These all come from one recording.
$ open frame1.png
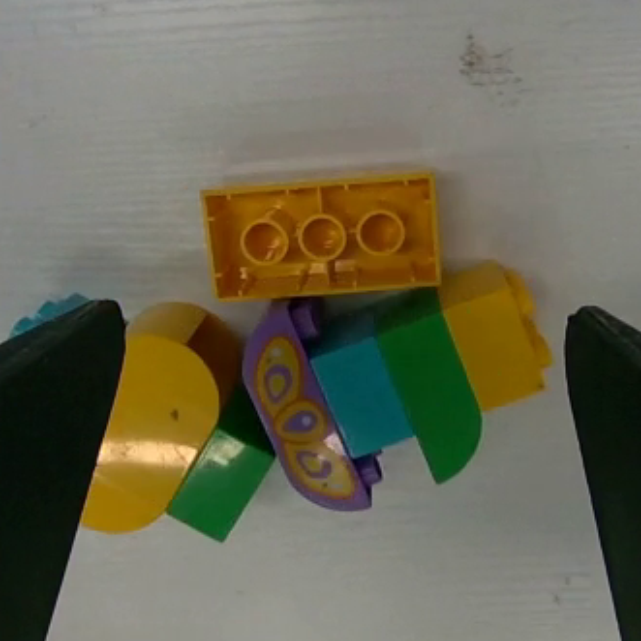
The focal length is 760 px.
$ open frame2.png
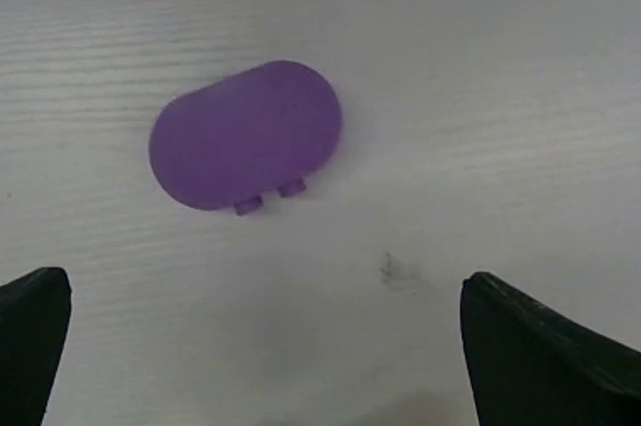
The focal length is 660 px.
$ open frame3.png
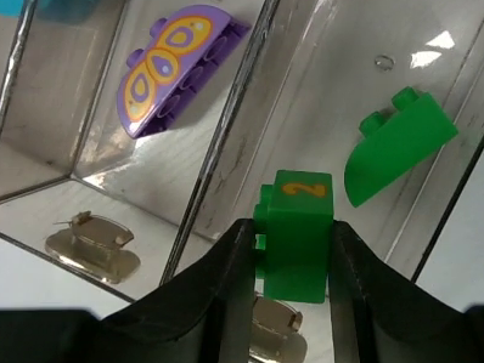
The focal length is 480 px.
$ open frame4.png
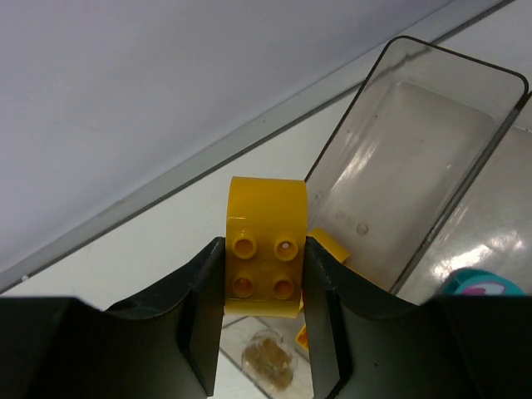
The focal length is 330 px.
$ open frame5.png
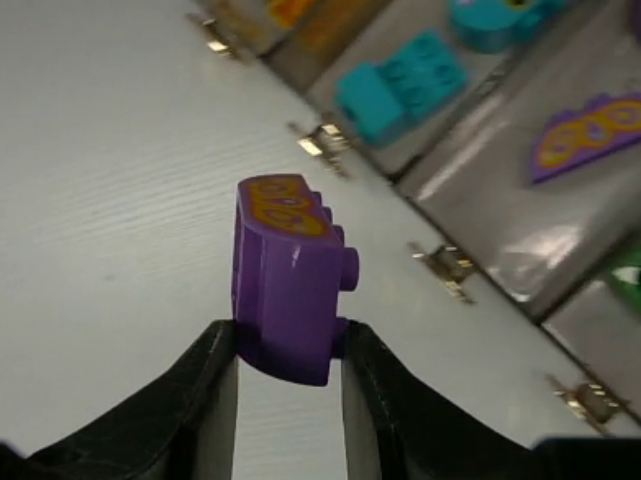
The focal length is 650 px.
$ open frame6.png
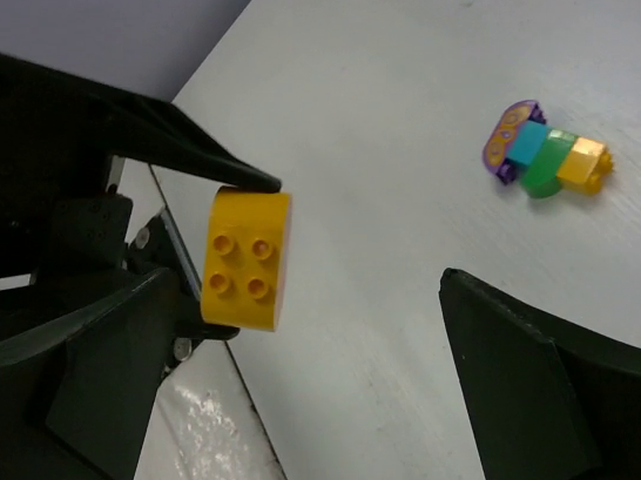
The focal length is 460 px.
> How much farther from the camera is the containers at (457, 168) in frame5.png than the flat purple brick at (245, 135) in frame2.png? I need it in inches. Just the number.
4.3
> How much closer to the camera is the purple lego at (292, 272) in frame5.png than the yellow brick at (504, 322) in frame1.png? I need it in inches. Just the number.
2.8
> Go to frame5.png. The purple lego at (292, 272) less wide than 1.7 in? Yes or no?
yes
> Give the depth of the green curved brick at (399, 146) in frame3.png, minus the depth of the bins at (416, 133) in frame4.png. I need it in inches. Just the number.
-2.6
